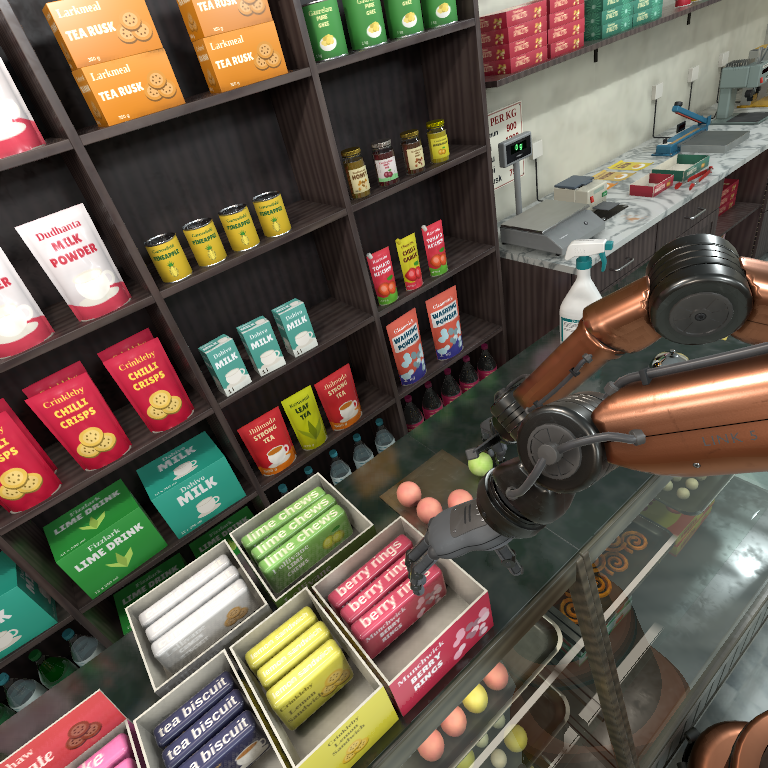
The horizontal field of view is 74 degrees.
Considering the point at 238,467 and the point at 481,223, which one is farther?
the point at 481,223

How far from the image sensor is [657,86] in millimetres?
2918

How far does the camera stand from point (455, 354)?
2.258 meters

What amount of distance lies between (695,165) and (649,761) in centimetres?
250.9

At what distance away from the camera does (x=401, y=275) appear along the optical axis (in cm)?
210.5

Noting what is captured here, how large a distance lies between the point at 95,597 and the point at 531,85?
272.2 cm

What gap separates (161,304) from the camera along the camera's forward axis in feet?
4.601

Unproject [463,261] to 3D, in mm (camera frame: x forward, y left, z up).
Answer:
(2085, -326, 503)

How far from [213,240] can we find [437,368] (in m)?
1.103

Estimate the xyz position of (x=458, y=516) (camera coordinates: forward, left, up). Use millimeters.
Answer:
(473, -69, -123)

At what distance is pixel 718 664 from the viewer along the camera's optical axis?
4.131 ft

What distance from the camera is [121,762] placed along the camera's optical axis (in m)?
0.624

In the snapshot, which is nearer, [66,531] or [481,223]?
[66,531]

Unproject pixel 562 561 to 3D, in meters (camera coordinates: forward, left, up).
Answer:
(0.806, -0.283, -0.282)

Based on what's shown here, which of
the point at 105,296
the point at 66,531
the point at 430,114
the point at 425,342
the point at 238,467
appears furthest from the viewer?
the point at 425,342

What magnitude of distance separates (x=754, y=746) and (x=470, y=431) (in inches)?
32.93

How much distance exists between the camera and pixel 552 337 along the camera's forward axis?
1.303 m

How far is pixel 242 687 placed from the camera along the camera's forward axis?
65.9 cm

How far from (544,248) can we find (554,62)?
733 mm

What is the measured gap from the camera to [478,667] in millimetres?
725

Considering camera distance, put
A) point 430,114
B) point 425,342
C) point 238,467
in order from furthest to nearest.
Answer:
point 425,342 → point 430,114 → point 238,467

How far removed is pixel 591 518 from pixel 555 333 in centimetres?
58.8

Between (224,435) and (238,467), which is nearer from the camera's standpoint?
(224,435)
